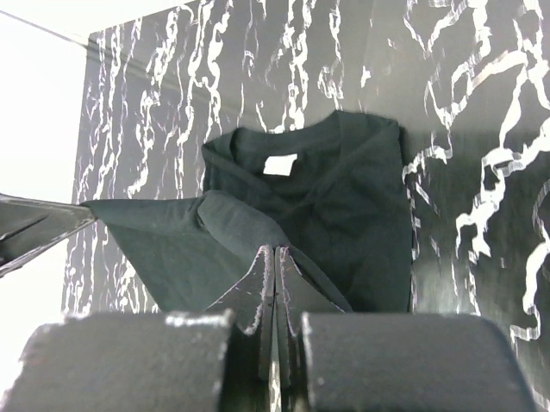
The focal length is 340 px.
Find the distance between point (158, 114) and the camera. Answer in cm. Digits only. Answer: 52.1
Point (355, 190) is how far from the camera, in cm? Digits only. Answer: 31.9
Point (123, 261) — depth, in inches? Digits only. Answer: 22.2
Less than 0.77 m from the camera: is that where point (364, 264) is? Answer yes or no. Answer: Yes.
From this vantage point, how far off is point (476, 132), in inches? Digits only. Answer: 10.6
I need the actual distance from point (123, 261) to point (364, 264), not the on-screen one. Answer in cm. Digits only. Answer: 42.4
